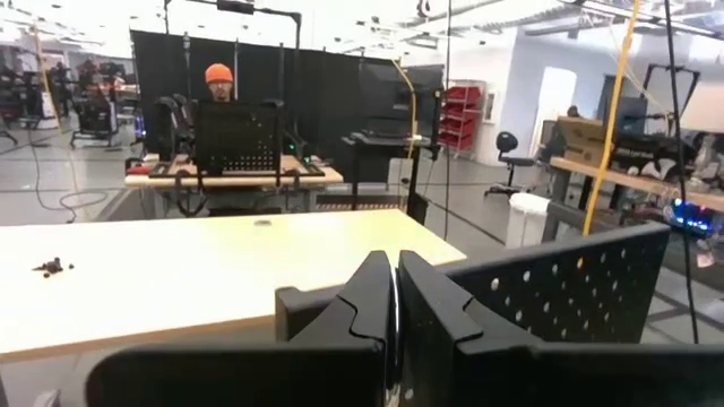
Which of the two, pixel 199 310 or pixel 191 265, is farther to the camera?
pixel 191 265

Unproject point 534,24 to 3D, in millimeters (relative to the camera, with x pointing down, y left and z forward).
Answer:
(-2486, -2300, 4927)

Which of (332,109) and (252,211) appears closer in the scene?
(252,211)

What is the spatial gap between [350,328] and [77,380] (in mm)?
2051

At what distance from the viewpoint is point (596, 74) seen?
492.3cm

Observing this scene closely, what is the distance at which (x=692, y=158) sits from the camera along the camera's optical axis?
5.982 ft

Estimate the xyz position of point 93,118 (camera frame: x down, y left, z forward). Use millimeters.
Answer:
(-901, 2738, 3653)

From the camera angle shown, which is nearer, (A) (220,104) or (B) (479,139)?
(A) (220,104)

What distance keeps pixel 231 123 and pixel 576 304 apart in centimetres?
203.6

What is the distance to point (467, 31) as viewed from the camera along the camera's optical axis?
5.139 meters

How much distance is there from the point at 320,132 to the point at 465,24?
9.015ft

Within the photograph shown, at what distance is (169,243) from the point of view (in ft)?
3.956

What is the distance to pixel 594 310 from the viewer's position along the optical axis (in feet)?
0.857

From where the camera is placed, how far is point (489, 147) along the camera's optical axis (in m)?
5.276

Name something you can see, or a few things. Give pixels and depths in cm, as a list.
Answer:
- orange cap (217, 77): 277.0 cm

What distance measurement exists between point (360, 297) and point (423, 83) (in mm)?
2681

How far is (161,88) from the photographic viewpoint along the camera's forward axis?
3671mm

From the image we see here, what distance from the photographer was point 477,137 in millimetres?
5391
